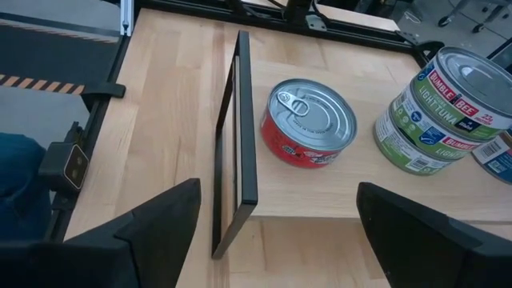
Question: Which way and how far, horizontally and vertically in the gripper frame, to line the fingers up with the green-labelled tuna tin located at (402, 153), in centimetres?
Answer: 13.1 centimetres to the right; 4.0 centimetres down

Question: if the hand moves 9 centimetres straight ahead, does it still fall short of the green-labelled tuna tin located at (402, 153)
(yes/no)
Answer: Yes

